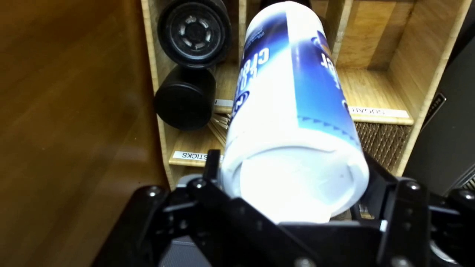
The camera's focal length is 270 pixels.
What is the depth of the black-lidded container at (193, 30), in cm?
21.9
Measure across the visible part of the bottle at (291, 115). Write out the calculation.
Real size ≈ 7.1 cm
Opposite edges: (227, 136), (344, 98)
Size in pixels = √((344 − 227)² + (136 − 98)²) = 123 px
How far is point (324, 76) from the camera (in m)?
0.16
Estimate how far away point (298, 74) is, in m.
0.16
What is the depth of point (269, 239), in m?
0.08
